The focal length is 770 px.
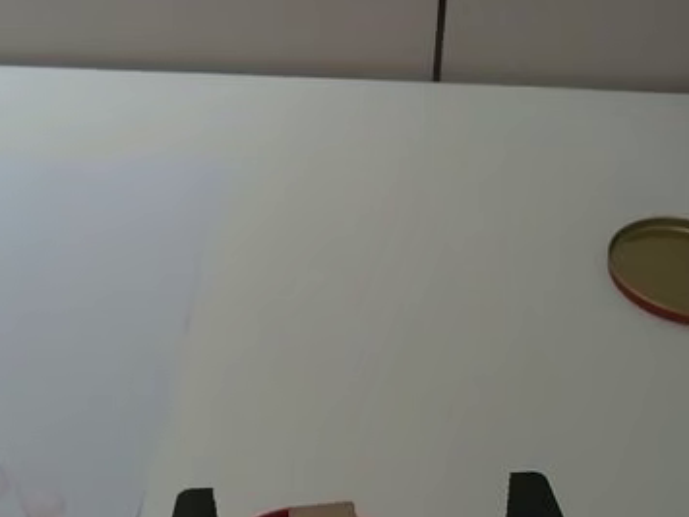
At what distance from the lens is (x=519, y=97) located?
445mm

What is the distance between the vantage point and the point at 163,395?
0.950ft

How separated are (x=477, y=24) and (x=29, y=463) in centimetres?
33.0

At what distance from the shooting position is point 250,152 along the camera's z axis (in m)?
0.41

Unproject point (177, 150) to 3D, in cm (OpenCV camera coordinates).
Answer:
(-8.9, -5.7, 41.0)

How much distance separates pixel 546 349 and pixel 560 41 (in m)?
0.22

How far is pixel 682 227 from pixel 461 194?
0.338ft

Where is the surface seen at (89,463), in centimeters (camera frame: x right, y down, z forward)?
(-9.1, 7.3, 26.7)

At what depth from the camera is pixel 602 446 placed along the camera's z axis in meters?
0.27

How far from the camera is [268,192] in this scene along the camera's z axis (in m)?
0.38

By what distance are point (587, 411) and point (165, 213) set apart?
213 mm

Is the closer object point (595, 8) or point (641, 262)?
point (641, 262)

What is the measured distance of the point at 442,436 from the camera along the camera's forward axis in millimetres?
275

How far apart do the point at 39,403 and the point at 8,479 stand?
1.33 inches

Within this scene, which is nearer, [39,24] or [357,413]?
[357,413]

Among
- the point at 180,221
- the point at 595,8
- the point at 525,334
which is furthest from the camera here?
the point at 595,8

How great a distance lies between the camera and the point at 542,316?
0.32 meters

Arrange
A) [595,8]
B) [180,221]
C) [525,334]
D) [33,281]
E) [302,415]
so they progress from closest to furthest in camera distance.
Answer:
1. [302,415]
2. [525,334]
3. [33,281]
4. [180,221]
5. [595,8]

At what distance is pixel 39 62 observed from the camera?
1.576 ft

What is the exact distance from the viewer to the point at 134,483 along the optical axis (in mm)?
260

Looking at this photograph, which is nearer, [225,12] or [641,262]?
[641,262]

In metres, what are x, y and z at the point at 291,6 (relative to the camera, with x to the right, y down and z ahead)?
(-0.030, -0.143, 0.445)

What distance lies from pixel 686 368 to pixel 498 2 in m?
0.24
